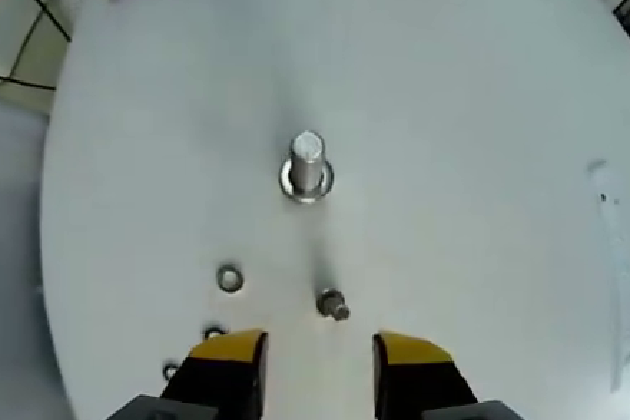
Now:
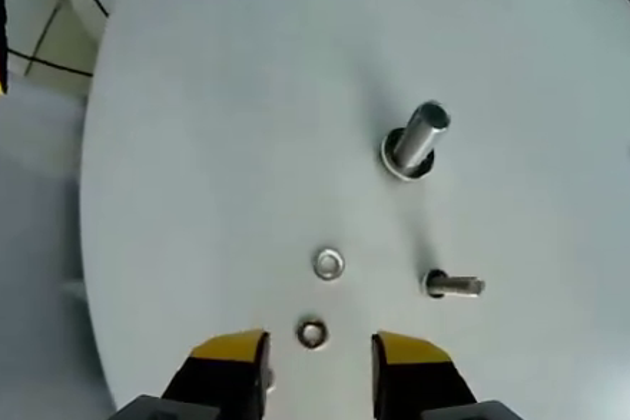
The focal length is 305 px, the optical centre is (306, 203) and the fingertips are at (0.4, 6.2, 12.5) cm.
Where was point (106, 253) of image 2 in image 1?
[61, 264]
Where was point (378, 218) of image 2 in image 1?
[278, 238]
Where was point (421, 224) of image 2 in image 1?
[321, 244]
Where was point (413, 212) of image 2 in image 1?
[313, 233]
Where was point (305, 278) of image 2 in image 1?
[208, 291]
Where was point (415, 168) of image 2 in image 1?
[312, 191]
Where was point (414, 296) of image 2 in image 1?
[310, 312]
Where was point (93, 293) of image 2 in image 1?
[51, 298]
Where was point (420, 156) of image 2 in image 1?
[313, 181]
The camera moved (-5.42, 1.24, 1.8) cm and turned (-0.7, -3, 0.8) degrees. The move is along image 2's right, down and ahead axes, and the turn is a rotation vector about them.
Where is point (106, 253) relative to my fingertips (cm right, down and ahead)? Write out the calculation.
In image 1: (61, 264)
Lens distortion: too large to triangulate
Estimated depth ≈ 19.1 cm
Right of the camera ≈ -15.0 cm
Down from the camera ≈ 3.7 cm
Offset = (right, down, depth) − fingertips = (-15.0, 3.7, 19.1) − (0.4, 6.2, 12.5) = (-15.4, -2.5, 6.6) cm
Between the fingers? no
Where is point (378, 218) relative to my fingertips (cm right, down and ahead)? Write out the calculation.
In image 1: (278, 238)
Lens distortion: small
Without the rotation = (278, 238) rotated by (0.7, 3, -0.8) degrees = (295, 234)
Disparity in x = 295 − 378 = -83 px
Pixels from centre = 295 − 306 = -11 px
Depth = (focal length × move right − pixels from centre × move ahead) / disparity = (305 × (-5.42) − (-11) × 1.8) / (-83) = (-1653.1 − (-19.8)) / (-83) = -1633.3 / (-83) = 19.7 cm
Right of the camera = (x − centre x) × depth / focal length = (378 − 306) × 19.7 / 305 = 4.7 cm
Down from the camera = (y − centre y) × depth / focal length = (218 − 203) × 19.7 / 305 = 1.0 cm
Offset = (right, down, depth) − fingertips = (4.7, 1.0, 19.7) − (0.4, 6.2, 12.5) = (4.3, -5.2, 7.2) cm
Between the fingers? no
